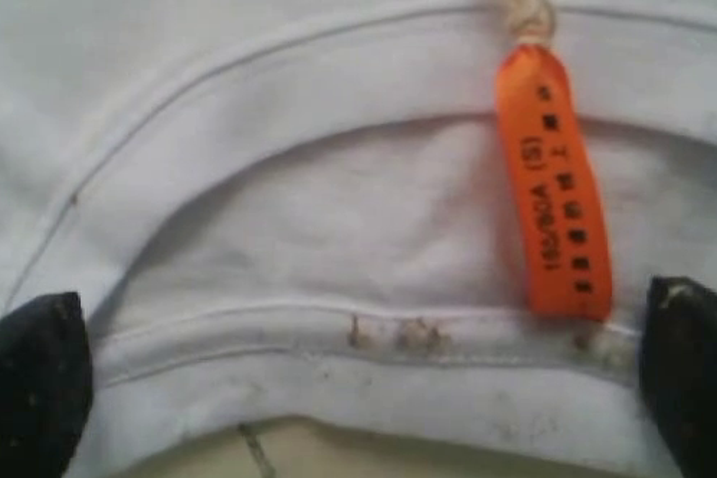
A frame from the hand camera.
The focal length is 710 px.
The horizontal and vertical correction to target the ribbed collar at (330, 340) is 1 cm to the left and 1 cm down.
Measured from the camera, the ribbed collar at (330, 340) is 13 cm away.
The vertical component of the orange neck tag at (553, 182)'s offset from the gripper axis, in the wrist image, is 3 cm up.
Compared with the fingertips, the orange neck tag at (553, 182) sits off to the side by 3 cm to the right.
